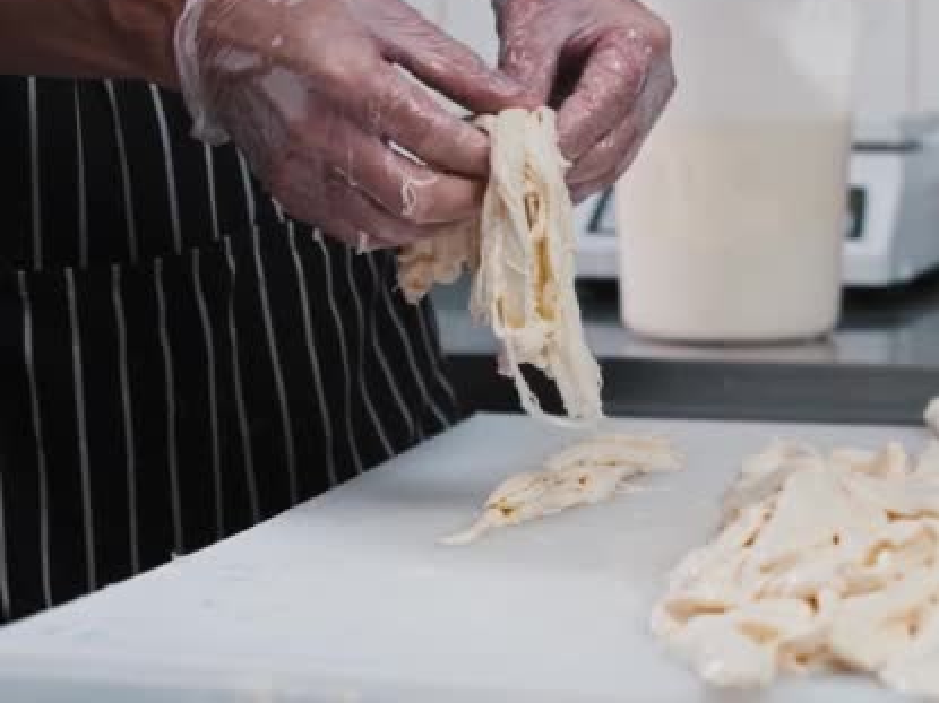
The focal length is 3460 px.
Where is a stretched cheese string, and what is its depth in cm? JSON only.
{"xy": [521, 265], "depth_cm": 160.4}
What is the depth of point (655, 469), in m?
1.746
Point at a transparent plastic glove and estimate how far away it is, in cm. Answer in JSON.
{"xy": [336, 100], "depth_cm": 154.4}
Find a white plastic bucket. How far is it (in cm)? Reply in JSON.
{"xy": [743, 159], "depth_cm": 202.1}
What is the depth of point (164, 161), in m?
1.798
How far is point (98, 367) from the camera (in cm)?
176.8
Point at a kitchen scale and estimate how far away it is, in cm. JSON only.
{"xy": [874, 213], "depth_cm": 221.4}
